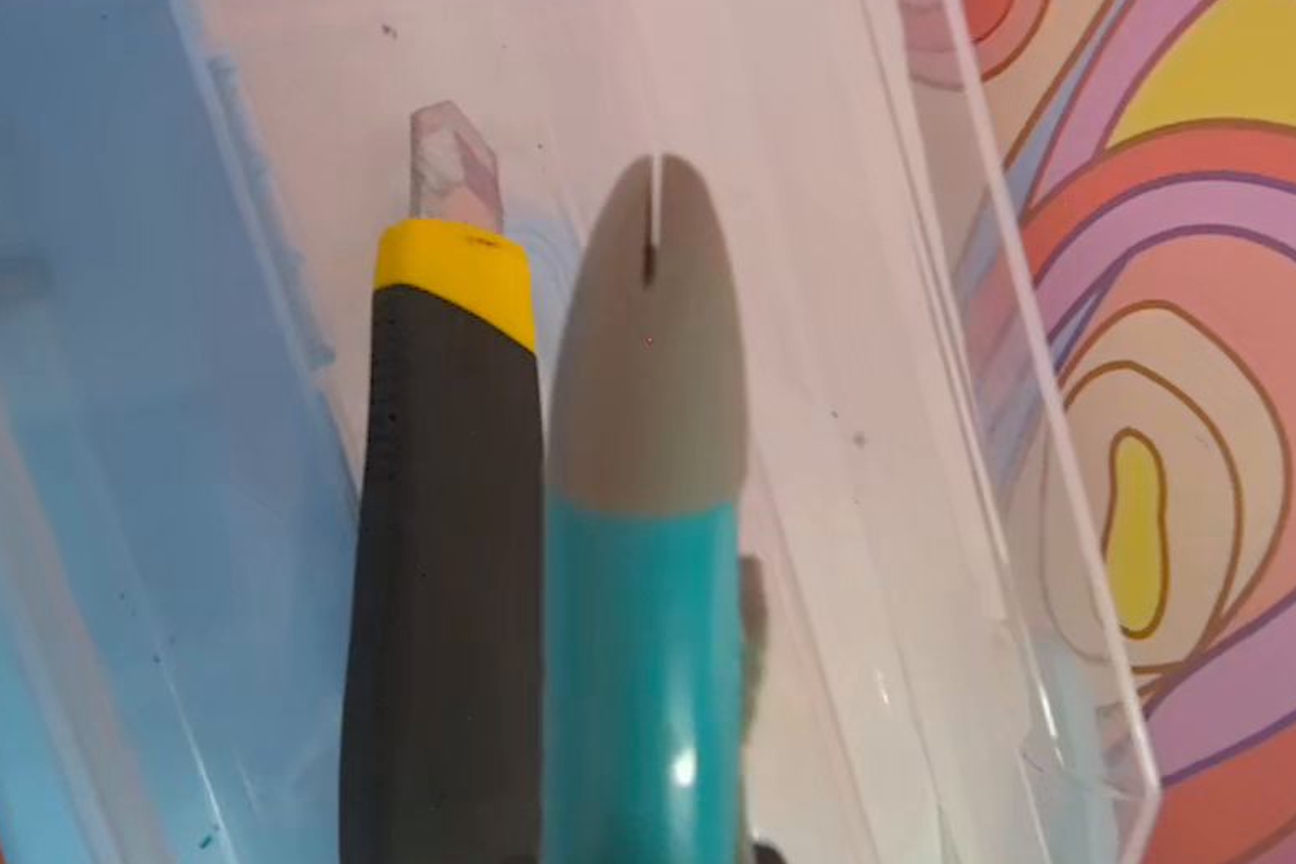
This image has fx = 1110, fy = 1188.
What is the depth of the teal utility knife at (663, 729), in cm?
7.7
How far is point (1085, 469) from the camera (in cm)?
55.7
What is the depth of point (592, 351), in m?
0.078
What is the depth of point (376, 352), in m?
0.180
